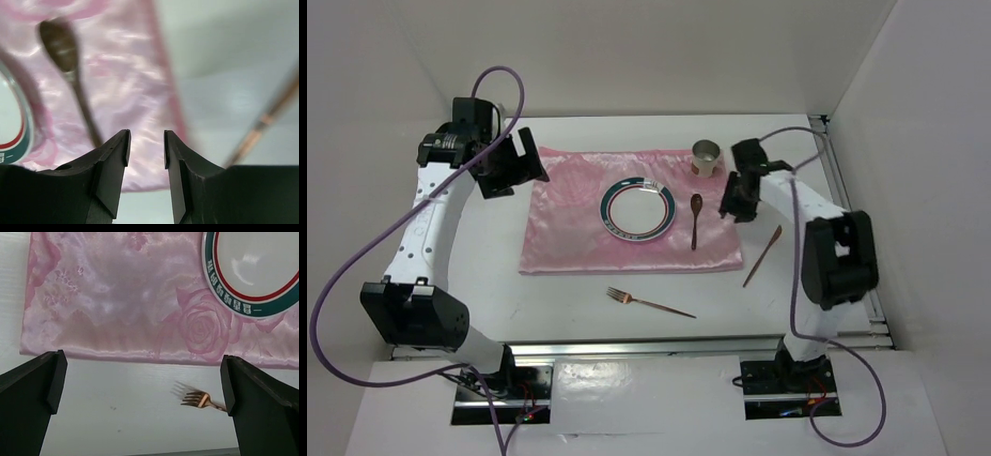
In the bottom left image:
Q1. Relative to where the hand is now, is the plate at [268, 238] left or right?
A. right
B. left
A1. A

Q2. What depth does the camera see the plate at [268, 238] at?
A. 9 cm
B. 19 cm
C. 85 cm
D. 41 cm
A2. D

